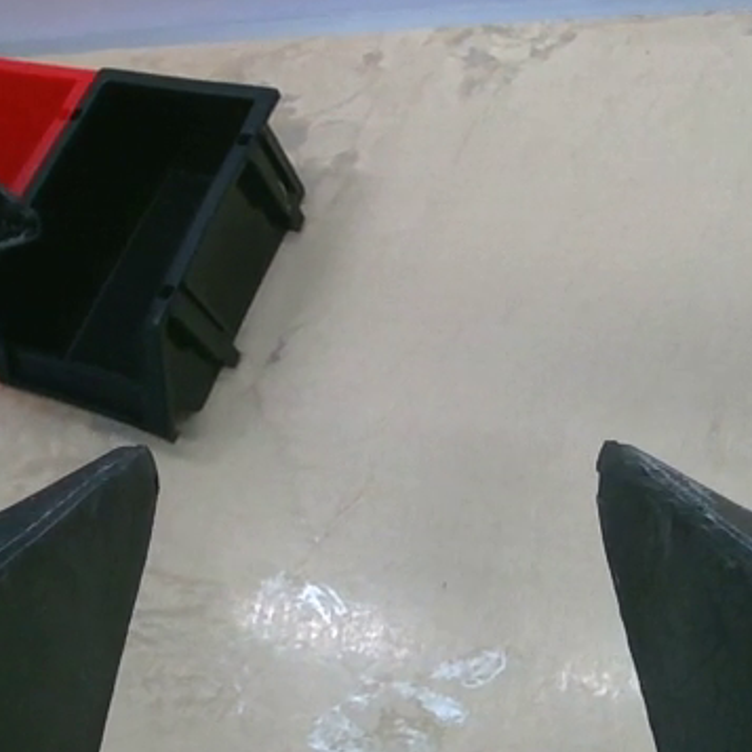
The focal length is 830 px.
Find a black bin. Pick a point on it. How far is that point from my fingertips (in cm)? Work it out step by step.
Where the fingertips would meet: pixel (371, 464), depth: about 14.9 cm
Black bin: pixel (163, 194), depth: about 51.7 cm
Ahead = object depth - fingertip depth = 51.7 - 14.9 = 36.8 cm
Right of the fingertips: about -13.3 cm
Down from the fingertips: about -12.4 cm
Straight-line distance = sqrt(ahead^2 + right^2 + down^2) = sqrt(36.8^2 + (-13.3)^2 + (-12.4)^2) = 41.0 cm
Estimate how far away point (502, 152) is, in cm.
46.3
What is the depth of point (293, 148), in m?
0.507
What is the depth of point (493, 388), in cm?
40.3
